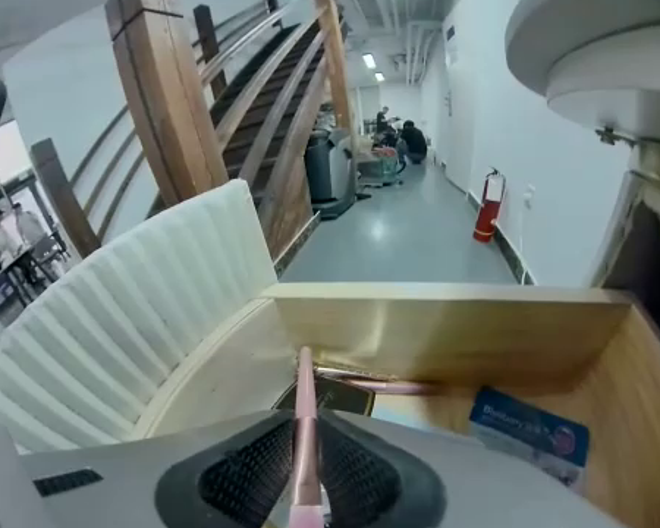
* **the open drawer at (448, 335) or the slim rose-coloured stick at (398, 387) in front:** the open drawer
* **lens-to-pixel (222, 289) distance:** 12.7 centimeters
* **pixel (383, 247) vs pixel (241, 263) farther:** pixel (383, 247)
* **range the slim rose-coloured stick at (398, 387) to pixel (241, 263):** 16.0 centimeters
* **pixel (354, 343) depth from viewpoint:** 15.3 centimeters
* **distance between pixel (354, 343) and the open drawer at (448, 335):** 6.5 centimeters
